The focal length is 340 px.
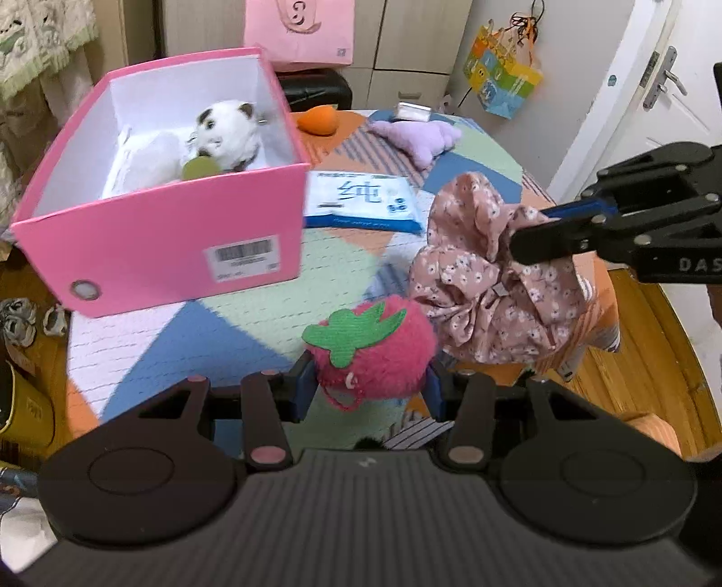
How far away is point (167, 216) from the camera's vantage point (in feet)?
0.560

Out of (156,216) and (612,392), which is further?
(612,392)

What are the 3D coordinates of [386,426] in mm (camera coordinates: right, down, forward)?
(14, 97, 207)

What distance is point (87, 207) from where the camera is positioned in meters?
0.139

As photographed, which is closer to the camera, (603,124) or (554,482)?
(554,482)

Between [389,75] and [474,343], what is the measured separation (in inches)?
47.79

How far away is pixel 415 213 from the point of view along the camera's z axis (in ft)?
1.035

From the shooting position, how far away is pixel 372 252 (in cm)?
30.3

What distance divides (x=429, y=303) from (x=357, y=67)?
44.83 inches

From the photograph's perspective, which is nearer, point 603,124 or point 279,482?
point 279,482

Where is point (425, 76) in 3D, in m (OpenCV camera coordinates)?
(0.239, -0.800, 1.140)

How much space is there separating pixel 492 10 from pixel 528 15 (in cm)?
20.1

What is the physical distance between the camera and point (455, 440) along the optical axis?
0.218 feet

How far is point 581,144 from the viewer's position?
73.8cm

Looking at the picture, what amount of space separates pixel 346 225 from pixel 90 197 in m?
0.270

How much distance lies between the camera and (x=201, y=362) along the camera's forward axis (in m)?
0.212

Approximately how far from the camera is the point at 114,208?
0.490ft

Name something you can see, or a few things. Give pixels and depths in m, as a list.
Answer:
- pink box (171, 253): 0.195 m
- patchwork table (252, 325): 0.238 m
- green ball (201, 168): 0.285 m
- purple plush (419, 135): 0.392 m
- strawberry plush (374, 356): 0.134 m
- orange carrot plush (318, 119): 0.392 m
